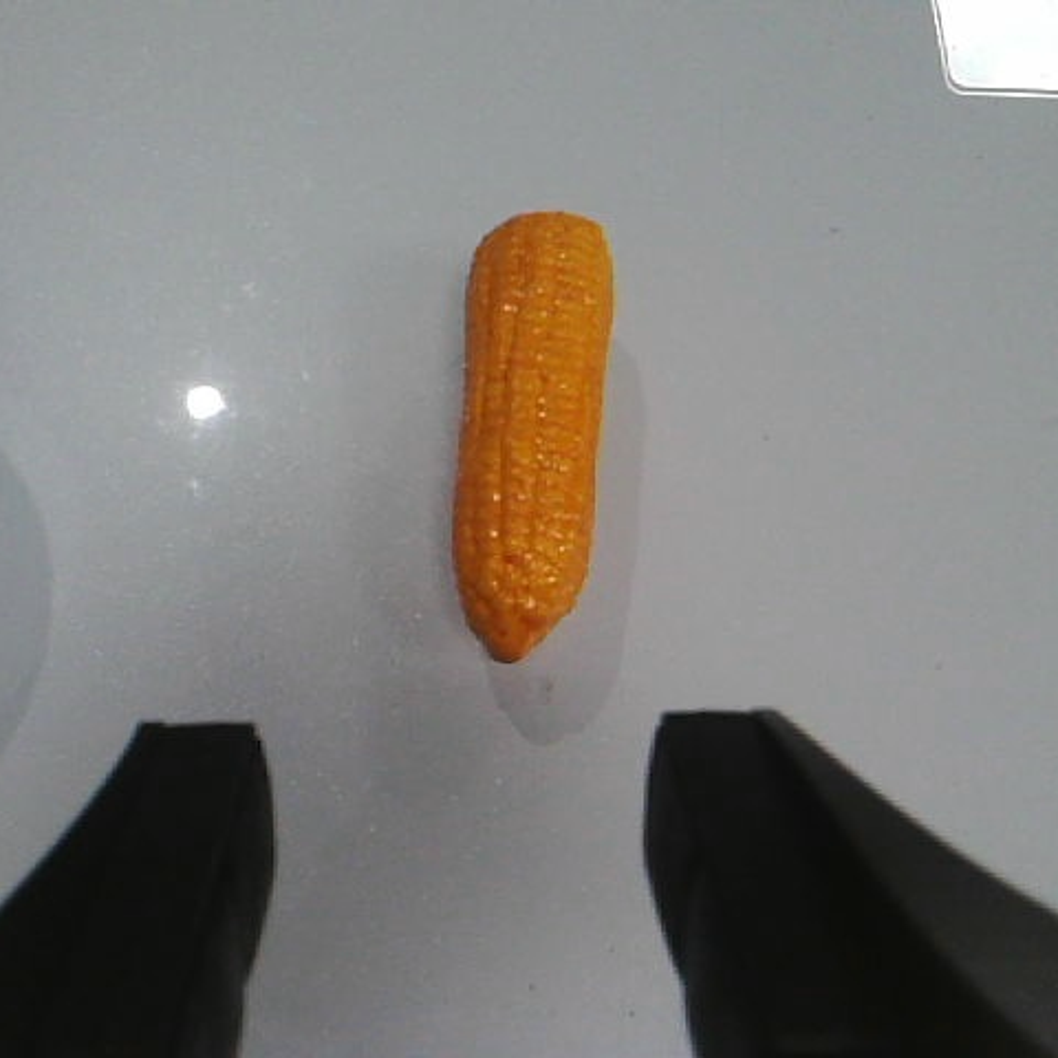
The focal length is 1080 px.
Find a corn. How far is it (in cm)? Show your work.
Position in the image: (541, 270)
Edge pixels: (517, 659), (545, 212)
Size in pixels = sqrt((545 - 517)^2 + (659 - 212)^2) = 448 px
Actual size ≈ 13.1 cm
Depth = focal length * actual size / size in pixels = 1080 * 13.1 / 448 = 31.6 cm
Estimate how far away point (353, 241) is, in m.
0.371
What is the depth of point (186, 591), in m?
0.317
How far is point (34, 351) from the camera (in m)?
0.353
